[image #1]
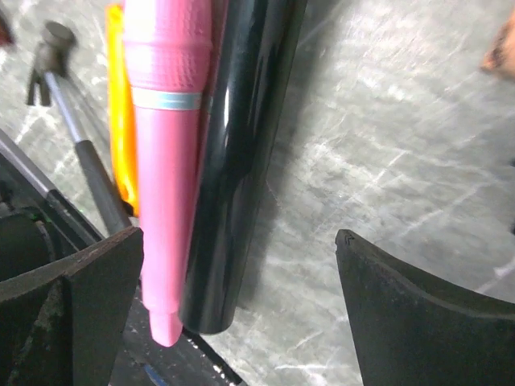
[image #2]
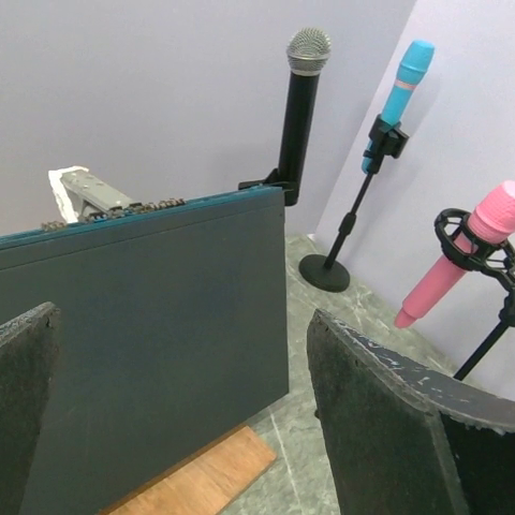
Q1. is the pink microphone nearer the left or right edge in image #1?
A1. left

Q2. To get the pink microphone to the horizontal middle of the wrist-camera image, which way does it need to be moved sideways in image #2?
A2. left

